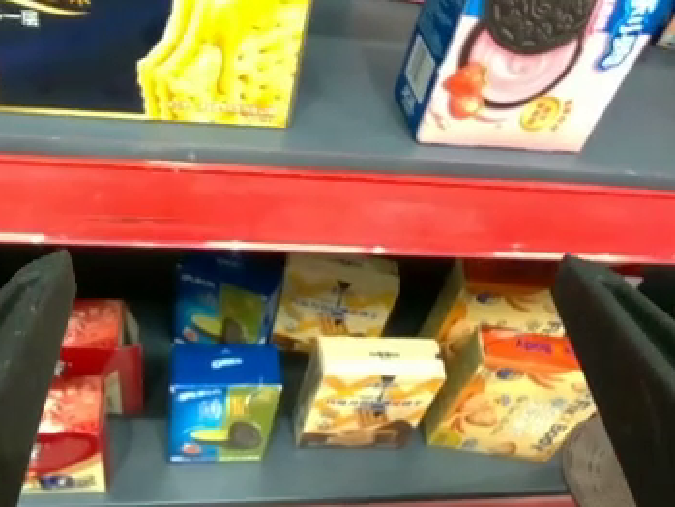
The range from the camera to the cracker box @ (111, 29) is 24 cm.
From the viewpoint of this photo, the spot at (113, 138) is 26 cm away.
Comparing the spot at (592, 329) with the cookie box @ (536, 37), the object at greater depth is the cookie box @ (536, 37).
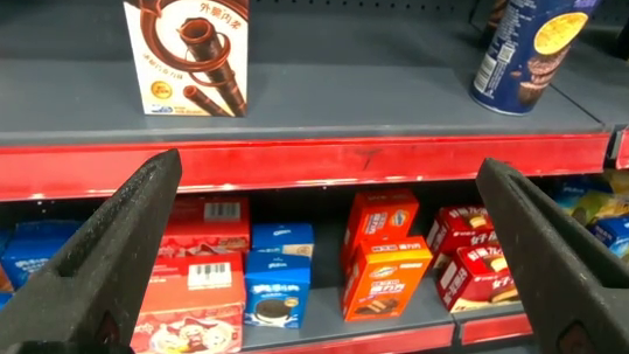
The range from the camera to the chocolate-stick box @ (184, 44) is 28 cm.
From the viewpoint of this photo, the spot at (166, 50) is 28 cm away.
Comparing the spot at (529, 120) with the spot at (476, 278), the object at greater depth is the spot at (476, 278).
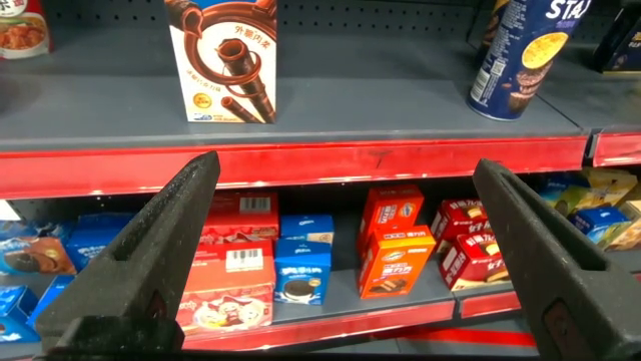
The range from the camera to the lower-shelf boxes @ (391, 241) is 57 cm.
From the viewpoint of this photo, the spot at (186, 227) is 10 cm away.
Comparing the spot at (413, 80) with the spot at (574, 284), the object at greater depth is the spot at (413, 80).
